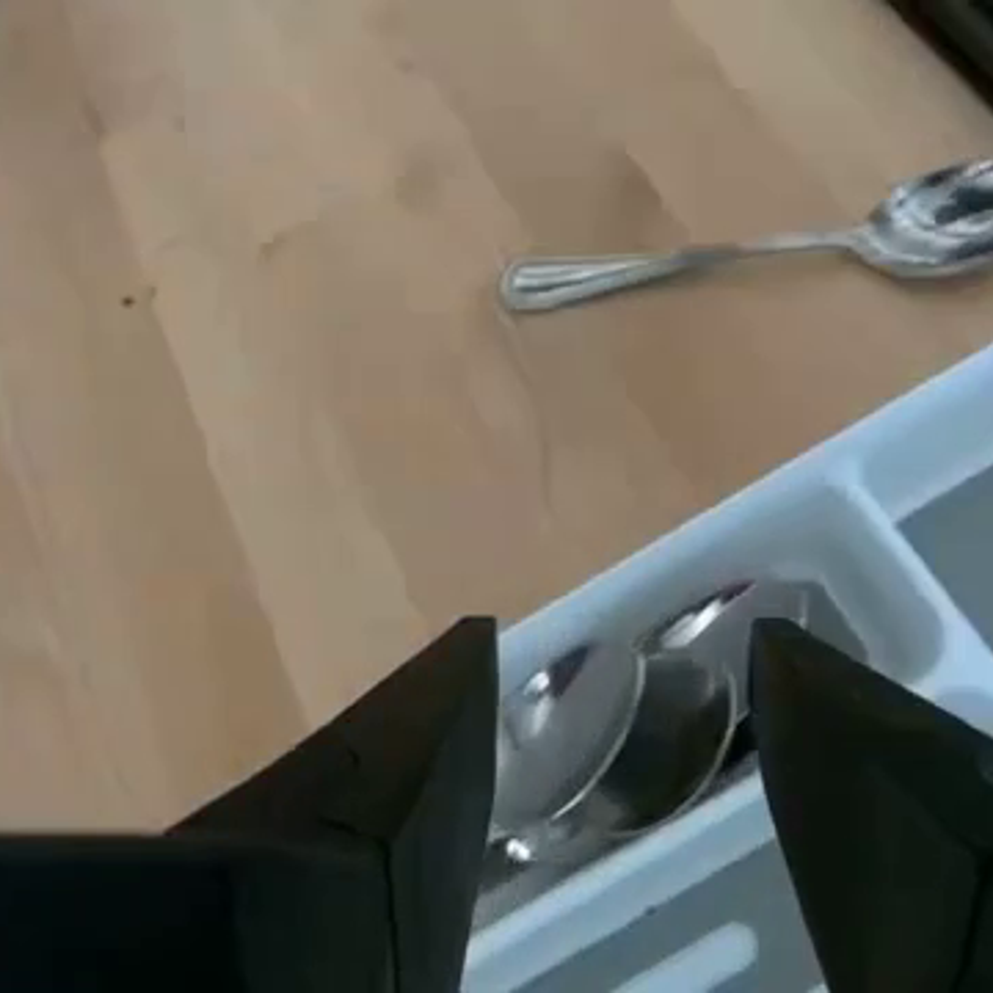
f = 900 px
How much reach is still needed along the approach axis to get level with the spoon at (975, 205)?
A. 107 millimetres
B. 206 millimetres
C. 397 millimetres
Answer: B
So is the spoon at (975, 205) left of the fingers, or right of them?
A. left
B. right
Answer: B
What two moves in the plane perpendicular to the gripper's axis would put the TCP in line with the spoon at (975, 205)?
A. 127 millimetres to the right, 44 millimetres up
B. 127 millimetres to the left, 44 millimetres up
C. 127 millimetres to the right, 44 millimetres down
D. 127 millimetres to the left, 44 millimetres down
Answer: A
